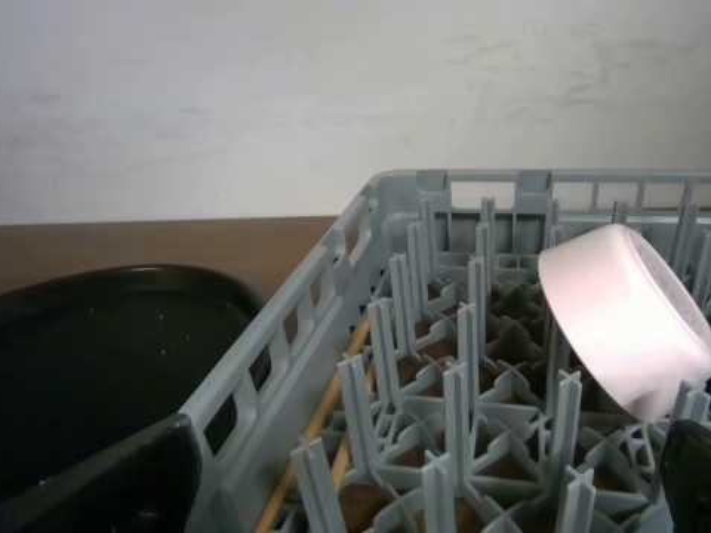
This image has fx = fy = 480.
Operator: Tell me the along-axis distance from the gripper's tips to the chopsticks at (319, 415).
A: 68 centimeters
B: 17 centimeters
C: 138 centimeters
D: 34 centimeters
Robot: B
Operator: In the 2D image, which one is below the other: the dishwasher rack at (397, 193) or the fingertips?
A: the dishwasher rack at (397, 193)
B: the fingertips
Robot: B
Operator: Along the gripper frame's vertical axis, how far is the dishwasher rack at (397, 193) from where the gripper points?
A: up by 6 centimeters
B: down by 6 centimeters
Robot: B
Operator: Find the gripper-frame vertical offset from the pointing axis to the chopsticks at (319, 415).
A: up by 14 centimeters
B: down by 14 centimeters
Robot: B
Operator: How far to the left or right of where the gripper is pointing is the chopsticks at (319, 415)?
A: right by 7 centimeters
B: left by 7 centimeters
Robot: B
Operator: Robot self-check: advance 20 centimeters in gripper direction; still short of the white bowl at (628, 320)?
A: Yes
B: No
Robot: B
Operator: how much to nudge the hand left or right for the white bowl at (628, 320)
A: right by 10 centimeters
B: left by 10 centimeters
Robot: A
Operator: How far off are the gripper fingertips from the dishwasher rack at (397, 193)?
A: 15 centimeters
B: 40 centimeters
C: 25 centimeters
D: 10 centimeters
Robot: B
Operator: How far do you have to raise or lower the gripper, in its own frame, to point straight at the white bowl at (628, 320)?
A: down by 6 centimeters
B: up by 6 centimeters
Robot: A
